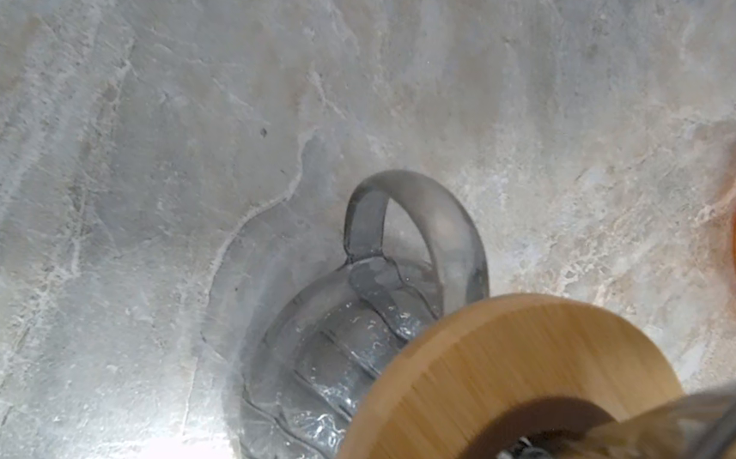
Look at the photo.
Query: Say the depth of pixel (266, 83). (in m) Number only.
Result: 0.212
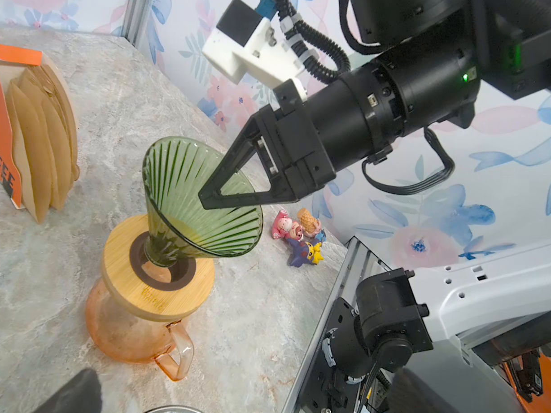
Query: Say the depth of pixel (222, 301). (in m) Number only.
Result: 0.394
